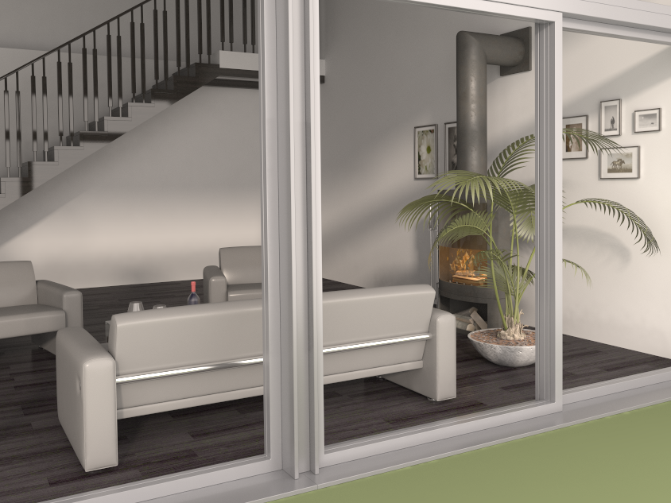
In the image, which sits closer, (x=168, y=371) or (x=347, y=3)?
(x=168, y=371)

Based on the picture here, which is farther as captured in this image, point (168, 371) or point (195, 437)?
point (195, 437)

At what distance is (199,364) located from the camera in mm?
3499

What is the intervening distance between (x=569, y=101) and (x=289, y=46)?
11.8ft

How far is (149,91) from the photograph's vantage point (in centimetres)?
842

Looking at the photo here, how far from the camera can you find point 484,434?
11.9ft

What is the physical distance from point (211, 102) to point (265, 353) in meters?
7.20

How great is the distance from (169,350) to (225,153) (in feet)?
22.4

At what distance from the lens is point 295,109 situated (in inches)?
119

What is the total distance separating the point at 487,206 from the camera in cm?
582

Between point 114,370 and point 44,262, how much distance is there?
20.6ft

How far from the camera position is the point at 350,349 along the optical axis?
12.7 ft

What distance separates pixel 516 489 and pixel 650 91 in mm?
3408

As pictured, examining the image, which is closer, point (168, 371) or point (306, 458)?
point (306, 458)

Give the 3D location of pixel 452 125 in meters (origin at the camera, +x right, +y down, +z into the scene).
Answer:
(1.20, -1.29, 7.13)

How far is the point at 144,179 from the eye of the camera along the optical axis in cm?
941

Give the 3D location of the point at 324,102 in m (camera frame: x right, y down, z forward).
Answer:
(-0.15, -2.03, 9.53)

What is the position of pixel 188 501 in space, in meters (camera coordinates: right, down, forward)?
(-0.59, 1.01, 2.92)

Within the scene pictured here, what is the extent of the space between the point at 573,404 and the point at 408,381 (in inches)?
38.1

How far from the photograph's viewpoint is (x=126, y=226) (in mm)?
9351

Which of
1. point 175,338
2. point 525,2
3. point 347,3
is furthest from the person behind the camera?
point 347,3

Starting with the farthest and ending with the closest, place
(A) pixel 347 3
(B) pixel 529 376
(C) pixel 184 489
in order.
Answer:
(A) pixel 347 3, (B) pixel 529 376, (C) pixel 184 489

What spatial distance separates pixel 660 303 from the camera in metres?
5.19
